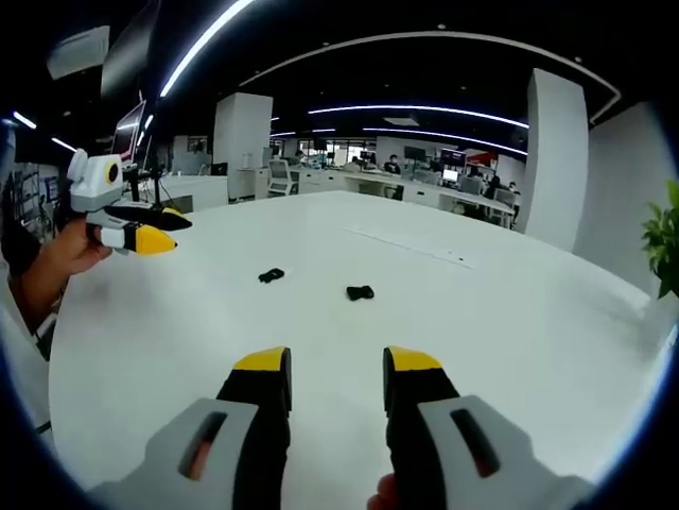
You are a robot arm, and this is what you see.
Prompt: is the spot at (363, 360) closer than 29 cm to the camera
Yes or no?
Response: Yes.

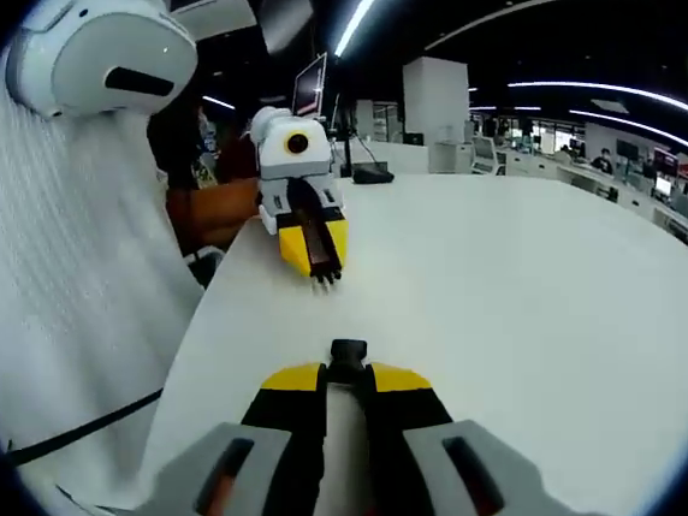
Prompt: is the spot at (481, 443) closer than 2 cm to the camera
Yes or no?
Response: No.

